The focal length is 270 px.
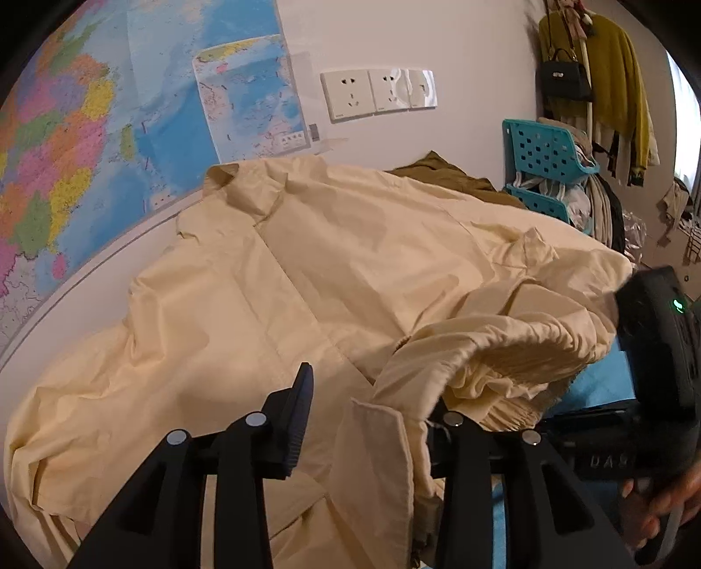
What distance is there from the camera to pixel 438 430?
7.3 centimetres

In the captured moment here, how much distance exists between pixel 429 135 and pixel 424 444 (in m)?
0.543

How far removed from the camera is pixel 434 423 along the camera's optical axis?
2.94 inches

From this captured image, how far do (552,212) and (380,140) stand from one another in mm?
577

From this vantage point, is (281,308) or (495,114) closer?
(281,308)

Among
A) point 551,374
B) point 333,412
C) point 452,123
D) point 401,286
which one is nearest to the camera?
point 551,374

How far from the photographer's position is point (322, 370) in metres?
0.211

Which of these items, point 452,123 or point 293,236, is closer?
point 293,236

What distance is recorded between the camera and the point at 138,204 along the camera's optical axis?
0.801ft

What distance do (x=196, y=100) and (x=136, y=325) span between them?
0.275 meters

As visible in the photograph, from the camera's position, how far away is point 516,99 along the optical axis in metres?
0.533

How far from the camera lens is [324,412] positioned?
0.623 ft

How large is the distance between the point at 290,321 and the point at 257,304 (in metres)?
0.040

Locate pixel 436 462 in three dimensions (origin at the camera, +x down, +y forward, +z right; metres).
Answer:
(0.046, 0.063, 0.024)

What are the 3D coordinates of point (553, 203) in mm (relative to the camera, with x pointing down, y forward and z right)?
(-278, 575, 583)

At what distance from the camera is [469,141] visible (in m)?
0.510

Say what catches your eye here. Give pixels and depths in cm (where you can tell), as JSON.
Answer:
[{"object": "olive garment", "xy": [438, 167]}, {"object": "coloured map", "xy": [87, 131]}, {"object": "blue cover", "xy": [592, 395]}, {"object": "black handbag", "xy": [563, 79]}, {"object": "large cream jacket", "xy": [351, 261], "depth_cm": 24.7}]

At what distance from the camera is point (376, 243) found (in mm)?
249
